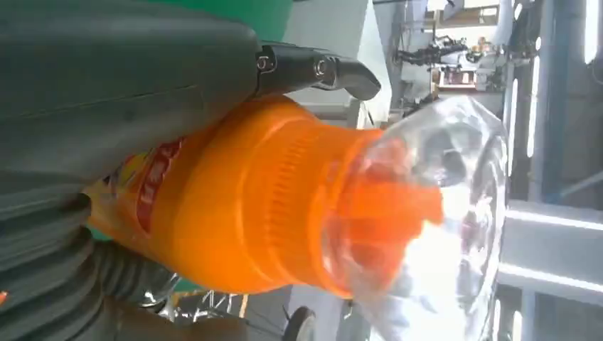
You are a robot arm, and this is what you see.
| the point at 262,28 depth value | 23.8 in |
